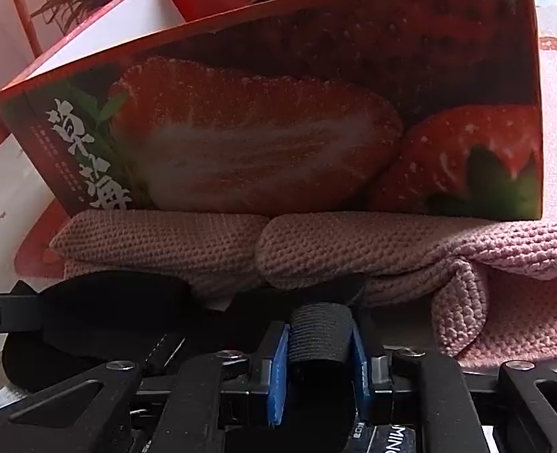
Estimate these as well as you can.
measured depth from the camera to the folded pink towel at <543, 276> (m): 0.171
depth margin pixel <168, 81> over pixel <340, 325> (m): 0.088
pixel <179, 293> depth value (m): 0.247
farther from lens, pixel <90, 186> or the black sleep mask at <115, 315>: pixel <90, 186>
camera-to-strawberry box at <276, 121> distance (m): 0.223
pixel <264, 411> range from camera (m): 0.093
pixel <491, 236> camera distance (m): 0.181
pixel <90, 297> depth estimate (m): 0.243
